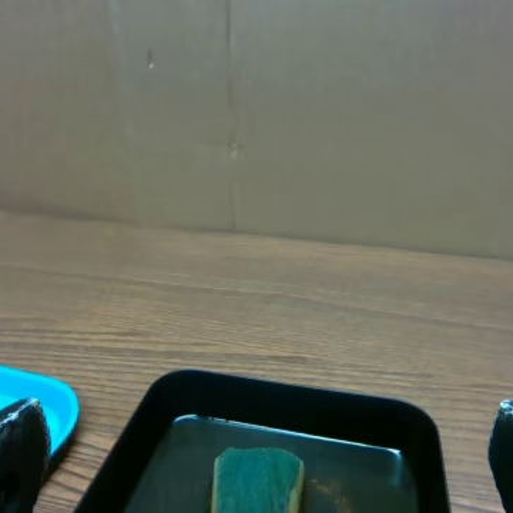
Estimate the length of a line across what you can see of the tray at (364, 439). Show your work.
Real size ~ 19.3 cm
Edge pixels: (117, 441), (438, 441)
Apparent size = 438 - 117 = 321 px
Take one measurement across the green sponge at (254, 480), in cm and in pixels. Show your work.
Real size ~ 5.0 cm
Edge pixels: (214, 480), (302, 480)
Apparent size = 302 - 214 = 88 px
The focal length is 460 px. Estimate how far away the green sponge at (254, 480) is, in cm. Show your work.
Distance from the camera = focal length * real size / apparent size = 460 * 5.0 / 88 = 26.1 cm
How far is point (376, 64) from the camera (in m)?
0.534
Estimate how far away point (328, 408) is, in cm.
31.2
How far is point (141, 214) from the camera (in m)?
0.685
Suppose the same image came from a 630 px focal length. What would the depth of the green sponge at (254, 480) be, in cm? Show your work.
Distance from the camera = focal length * real size / apparent size = 630 * 5.0 / 88 = 35.8 cm
